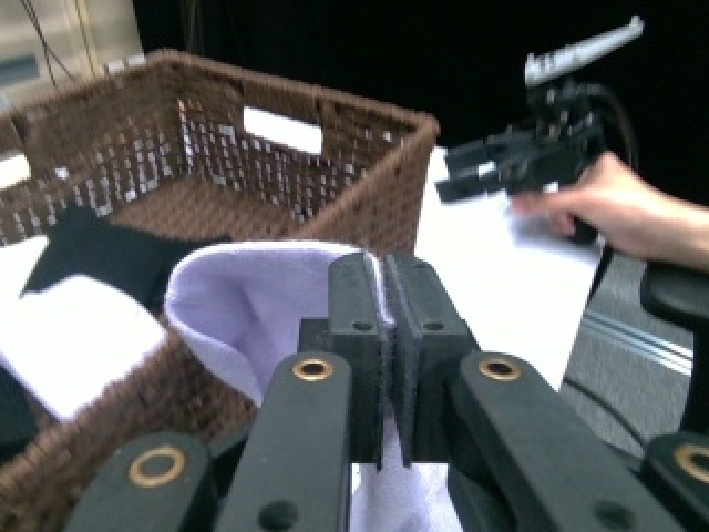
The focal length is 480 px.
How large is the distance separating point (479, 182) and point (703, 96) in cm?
86.1

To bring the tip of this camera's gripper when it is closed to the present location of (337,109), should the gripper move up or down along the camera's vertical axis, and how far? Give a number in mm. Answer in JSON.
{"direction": "up", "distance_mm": 126}

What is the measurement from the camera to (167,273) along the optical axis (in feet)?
1.103

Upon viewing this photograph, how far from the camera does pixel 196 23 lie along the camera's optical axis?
1.435 metres

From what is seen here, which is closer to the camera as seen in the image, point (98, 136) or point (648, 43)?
point (98, 136)

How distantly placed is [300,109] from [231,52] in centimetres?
139.1

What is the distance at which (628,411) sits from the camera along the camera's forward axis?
43.16 inches

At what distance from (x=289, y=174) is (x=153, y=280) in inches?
6.06

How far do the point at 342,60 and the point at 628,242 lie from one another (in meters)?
1.213

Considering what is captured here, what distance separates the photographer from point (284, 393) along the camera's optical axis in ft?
0.211

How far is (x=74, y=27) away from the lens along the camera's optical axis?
4.757ft

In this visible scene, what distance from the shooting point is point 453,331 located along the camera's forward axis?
0.080 m

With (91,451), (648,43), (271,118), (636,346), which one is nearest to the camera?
(91,451)

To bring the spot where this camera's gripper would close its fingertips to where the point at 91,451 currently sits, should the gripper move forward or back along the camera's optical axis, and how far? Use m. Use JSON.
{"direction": "forward", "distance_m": 0.034}

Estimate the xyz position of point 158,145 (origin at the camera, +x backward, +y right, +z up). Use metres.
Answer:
(-0.440, -0.184, 0.113)

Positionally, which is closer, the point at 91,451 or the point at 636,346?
the point at 91,451

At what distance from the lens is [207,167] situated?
465mm

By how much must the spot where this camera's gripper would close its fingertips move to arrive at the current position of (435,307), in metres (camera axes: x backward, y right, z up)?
(0.027, 0.012, 0.000)

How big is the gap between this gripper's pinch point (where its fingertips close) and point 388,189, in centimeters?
18.7

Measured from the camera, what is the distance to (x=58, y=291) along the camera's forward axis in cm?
27.6

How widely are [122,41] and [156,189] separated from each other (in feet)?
4.864

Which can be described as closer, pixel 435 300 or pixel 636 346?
pixel 435 300

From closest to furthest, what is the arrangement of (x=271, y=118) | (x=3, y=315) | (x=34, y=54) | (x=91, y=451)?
(x=91, y=451) → (x=3, y=315) → (x=271, y=118) → (x=34, y=54)

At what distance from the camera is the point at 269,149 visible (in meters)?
0.413

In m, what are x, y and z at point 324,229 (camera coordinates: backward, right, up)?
(-0.234, -0.015, 0.018)

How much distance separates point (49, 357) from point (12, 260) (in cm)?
11.8

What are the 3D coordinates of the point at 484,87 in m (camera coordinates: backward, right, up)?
(-1.245, 0.329, 0.456)
